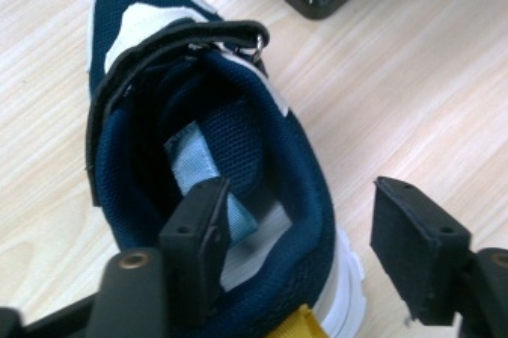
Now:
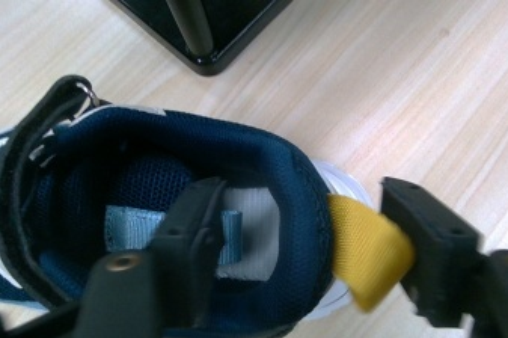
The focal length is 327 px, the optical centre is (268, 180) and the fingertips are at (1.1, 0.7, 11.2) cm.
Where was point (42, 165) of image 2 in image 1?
[188, 58]
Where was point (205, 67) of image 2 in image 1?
[314, 9]
